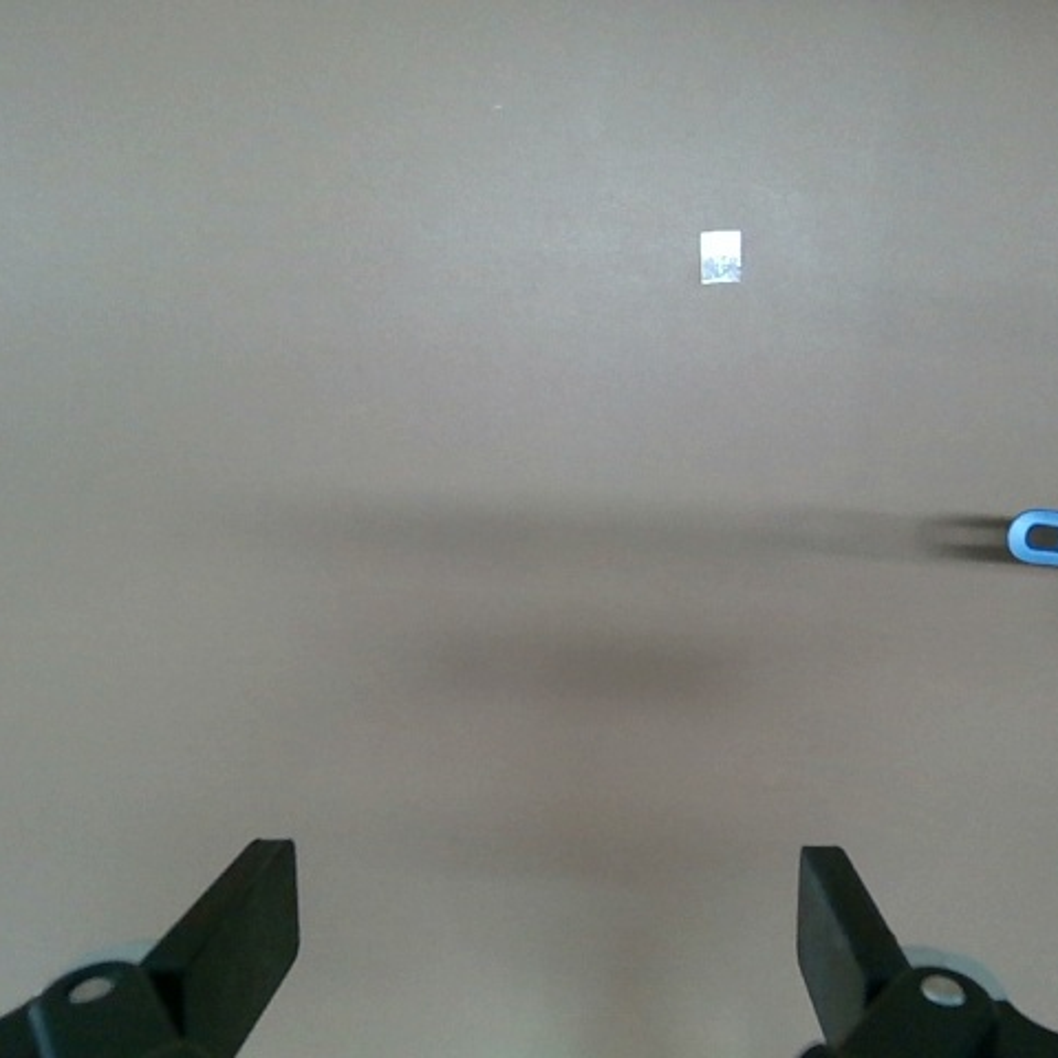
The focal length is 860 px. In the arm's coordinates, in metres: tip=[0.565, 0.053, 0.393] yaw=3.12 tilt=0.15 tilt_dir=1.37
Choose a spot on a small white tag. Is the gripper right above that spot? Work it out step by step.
Small white tag: pixel (721, 258)
Going straight down, the gripper lands at: (605, 488)
Error right in the picture: about 0.074 m
Error up in the picture: about 0.142 m
Picture right, in the arm's axes = (cos(yaw), sin(yaw)) = (cos(3.12), sin(3.12)) = (-1.000, 0.022)
Picture up, in the arm's axes = (-sin(yaw), cos(yaw)) = (-0.022, -1.000)
Move = error right * picture right + error up * picture up = 0.074 * (-1.000, 0.022) + 0.142 * (-0.022, -1.000) = (-0.077, -0.140) m
New position = tip + move = (0.565, 0.053) + (-0.077, -0.140) = (0.488, -0.087) m
Distance to move = sqrt((-0.077)^2 + (-0.140)^2) = 0.160 m
Lined up (within 0.02 m)? 0.160 >= 0.02, so no
